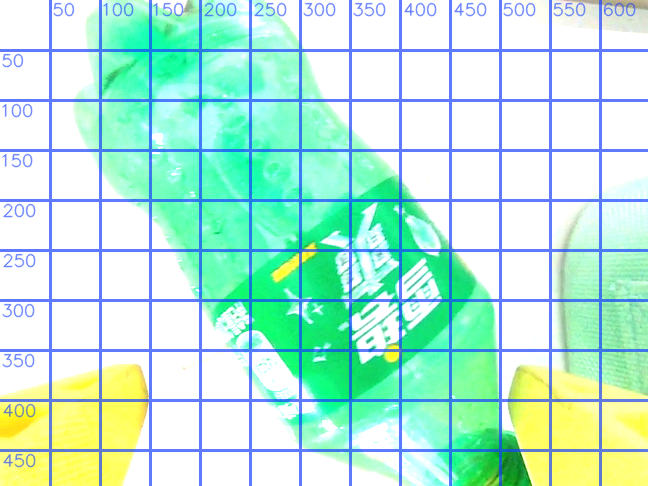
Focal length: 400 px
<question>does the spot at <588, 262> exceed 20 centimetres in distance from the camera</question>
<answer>No</answer>
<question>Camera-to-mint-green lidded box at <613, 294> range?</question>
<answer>11.4 centimetres</answer>
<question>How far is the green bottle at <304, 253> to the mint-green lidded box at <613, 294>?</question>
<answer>9.6 centimetres</answer>
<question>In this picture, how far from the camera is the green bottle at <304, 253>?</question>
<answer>7.9 centimetres</answer>
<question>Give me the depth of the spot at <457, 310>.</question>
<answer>8.0 centimetres</answer>
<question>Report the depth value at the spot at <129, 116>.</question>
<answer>8.6 centimetres</answer>
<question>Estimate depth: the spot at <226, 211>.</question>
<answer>8.2 centimetres</answer>
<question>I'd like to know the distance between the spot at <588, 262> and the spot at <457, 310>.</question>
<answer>7.5 centimetres</answer>
